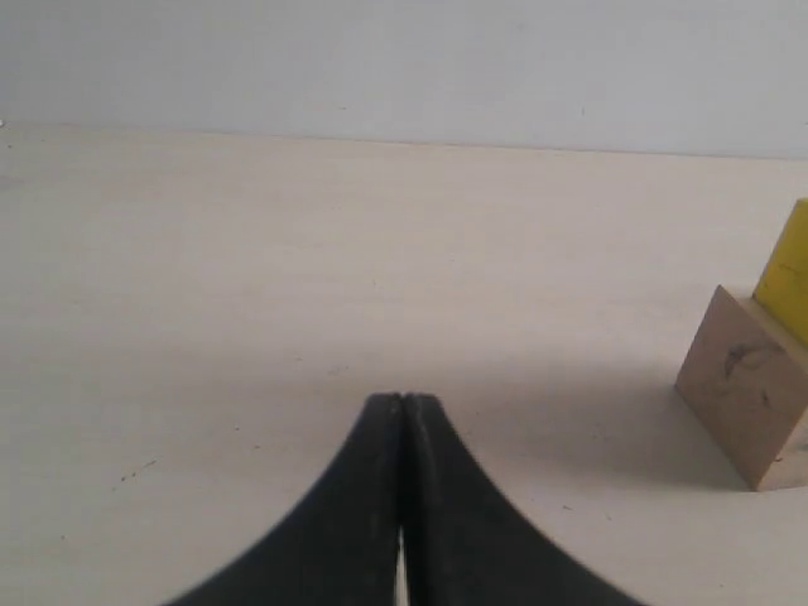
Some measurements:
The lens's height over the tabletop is 10 inches.
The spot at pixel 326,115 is 1 inch above the tabletop.
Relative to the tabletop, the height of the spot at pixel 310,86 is 2 inches.
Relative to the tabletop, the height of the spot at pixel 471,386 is 0 inches.
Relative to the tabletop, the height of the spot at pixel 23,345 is 0 inches.
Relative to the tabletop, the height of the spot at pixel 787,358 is 3 inches.
